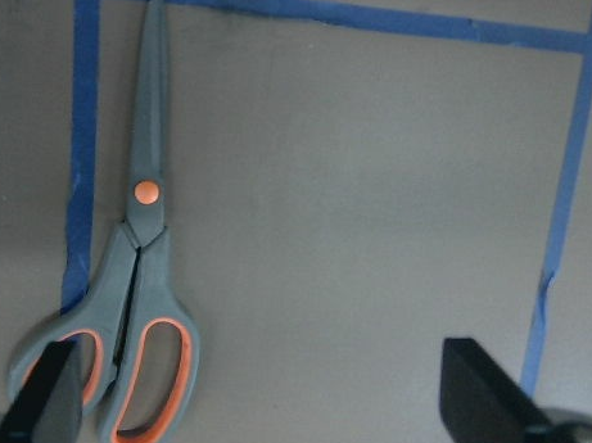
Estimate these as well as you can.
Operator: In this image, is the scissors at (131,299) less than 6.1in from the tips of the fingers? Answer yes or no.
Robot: Yes.
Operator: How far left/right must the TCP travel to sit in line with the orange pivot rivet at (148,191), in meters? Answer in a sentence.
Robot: The side-to-side move that centers the gripper on the orange pivot rivet at (148,191) is 0.038m left.
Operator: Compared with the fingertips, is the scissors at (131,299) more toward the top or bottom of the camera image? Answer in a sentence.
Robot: The scissors at (131,299) is closer to the top edge than the fingertips.
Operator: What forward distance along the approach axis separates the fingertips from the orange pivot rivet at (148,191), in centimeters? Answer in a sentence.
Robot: Along the tool axis, the orange pivot rivet at (148,191) sits beyond the tool tip by 9.1cm.
